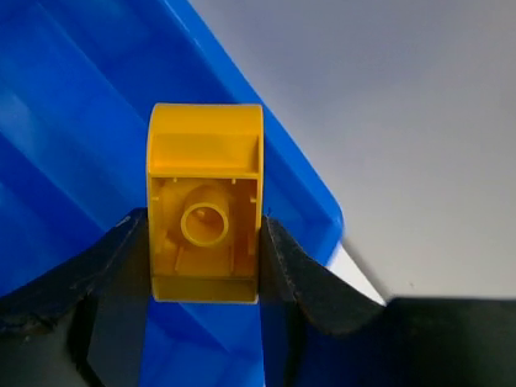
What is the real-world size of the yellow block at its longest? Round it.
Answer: About 2 in
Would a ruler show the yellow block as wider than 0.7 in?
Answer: Yes
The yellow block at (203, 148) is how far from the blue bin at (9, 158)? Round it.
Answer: About 4 in
